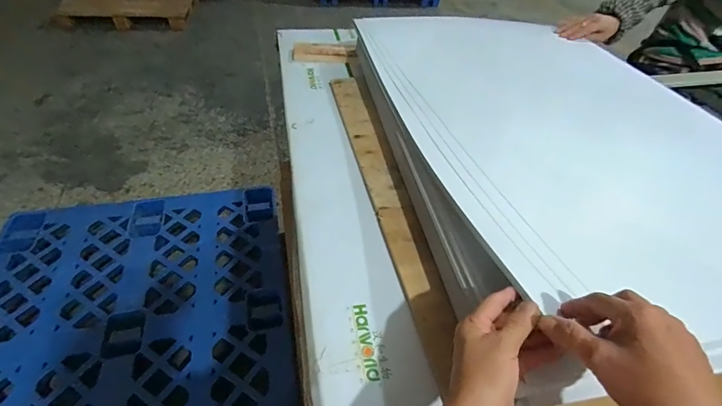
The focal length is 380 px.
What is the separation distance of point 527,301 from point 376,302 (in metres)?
0.200

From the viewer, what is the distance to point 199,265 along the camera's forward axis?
133.9 cm

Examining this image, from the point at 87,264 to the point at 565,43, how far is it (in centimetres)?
156.5

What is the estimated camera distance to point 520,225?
49.6 cm

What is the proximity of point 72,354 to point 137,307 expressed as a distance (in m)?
0.197

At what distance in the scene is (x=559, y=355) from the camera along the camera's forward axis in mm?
342

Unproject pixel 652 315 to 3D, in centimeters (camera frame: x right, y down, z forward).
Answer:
(20.9, 8.1, 27.6)

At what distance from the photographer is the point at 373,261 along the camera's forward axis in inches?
21.35

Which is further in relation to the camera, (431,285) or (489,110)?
(489,110)

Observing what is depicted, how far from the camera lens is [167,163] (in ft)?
5.888

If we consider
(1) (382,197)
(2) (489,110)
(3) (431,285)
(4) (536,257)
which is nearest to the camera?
(4) (536,257)

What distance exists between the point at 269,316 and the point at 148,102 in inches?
61.43

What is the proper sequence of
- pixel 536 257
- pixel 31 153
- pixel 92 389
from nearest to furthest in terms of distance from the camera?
pixel 536 257 → pixel 92 389 → pixel 31 153

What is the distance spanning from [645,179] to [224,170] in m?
1.615

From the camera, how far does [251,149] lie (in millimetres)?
1910

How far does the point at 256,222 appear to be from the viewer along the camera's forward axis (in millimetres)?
1468

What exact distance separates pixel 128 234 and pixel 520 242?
1404 mm

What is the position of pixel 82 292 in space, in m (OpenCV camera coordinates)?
(-0.886, 0.285, 1.222)

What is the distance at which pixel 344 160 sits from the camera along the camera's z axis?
2.256ft

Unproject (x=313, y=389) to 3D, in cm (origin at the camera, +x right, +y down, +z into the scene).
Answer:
(-5.3, 20.7, 42.7)

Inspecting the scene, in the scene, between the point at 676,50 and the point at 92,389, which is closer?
the point at 92,389

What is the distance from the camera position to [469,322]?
35.3 centimetres
